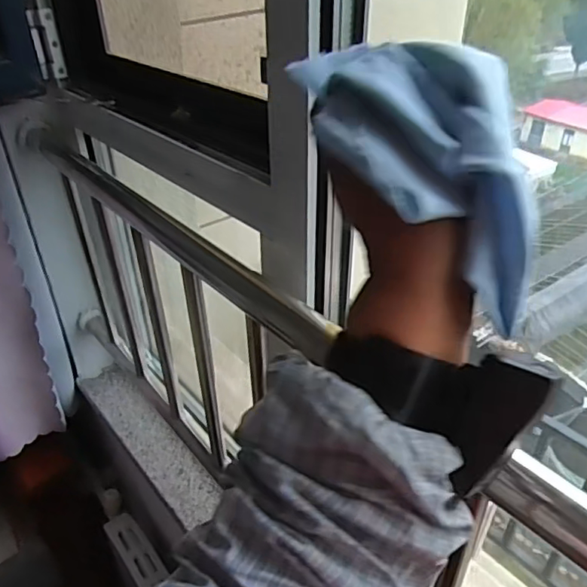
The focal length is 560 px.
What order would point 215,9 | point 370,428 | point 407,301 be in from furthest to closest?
point 215,9 → point 407,301 → point 370,428

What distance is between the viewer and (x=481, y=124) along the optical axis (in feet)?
0.855

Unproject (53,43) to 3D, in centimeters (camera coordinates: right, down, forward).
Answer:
(-35.0, -36.0, 83.6)

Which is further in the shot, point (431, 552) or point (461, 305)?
point (461, 305)

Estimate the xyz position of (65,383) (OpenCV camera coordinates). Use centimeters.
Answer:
(-44.8, 17.6, 105.2)

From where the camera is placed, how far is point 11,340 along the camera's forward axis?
0.920 metres

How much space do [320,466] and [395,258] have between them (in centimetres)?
10.2

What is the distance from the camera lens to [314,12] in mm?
415

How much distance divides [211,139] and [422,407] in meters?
0.463

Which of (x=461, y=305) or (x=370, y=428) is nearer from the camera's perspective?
(x=370, y=428)

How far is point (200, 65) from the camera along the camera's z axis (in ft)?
2.161

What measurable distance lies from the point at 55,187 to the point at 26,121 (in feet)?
0.375

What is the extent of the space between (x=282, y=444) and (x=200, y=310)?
401 mm

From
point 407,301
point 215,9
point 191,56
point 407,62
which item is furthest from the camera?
point 191,56

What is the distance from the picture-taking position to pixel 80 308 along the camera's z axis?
106.8 cm

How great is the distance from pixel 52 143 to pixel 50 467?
2.010 ft

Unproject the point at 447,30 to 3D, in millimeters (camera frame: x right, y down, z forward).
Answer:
(530, -905, 2133)

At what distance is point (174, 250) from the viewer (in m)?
0.590

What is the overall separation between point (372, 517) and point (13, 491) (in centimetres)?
102.8

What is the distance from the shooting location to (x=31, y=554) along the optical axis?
3.498ft

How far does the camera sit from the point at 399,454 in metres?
0.233

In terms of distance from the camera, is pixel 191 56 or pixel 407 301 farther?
pixel 191 56

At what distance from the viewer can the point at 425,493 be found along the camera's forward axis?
0.768 feet
